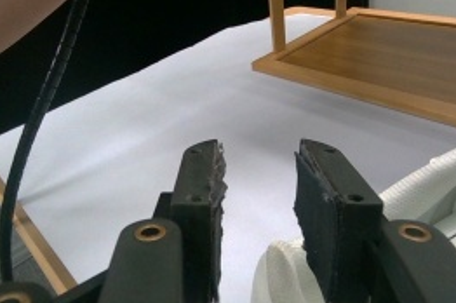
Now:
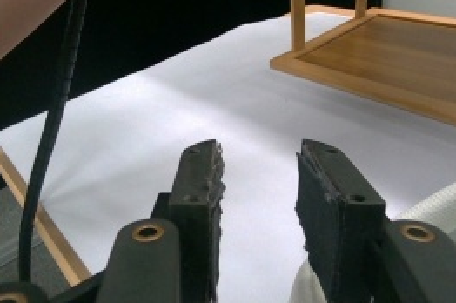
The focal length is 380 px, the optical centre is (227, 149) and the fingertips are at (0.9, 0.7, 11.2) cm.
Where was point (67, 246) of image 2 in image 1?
[50, 252]
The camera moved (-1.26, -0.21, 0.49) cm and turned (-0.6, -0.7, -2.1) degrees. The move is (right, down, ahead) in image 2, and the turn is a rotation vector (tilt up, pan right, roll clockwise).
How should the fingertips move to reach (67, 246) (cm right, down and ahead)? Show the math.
Match in image 1: (50, 252)
Lens distortion: small
With the camera's turn undone = (50, 252) rotated by (0.6, 0.7, 2.1) degrees = (53, 241)
Parallax in x = 53 - 67 = -14 px
Pixels from centre = 53 - 227 = -174 px
Depth = (focal length * move right - pixels from centre * move ahead) / parallax = (380 * (-1.26) - (-174) * 0.49) / (-14) = (-478.8 - (-85.26)) / (-14) = -393.54 / (-14) = 28.1 cm
Right of the camera = (x - centre x) * depth / focal length = (67 - 227) * 28.1 / 380 = -11.8 cm
Down from the camera = (y - centre y) * depth / focal length = (246 - 149) * 28.1 / 380 = 7.2 cm
Offset = (right, down, depth) - fingertips = (-11.8, 7.2, 28.1) - (0.9, 0.7, 11.2) = (-12.7, 6.5, 16.9) cm
Between the fingers? no
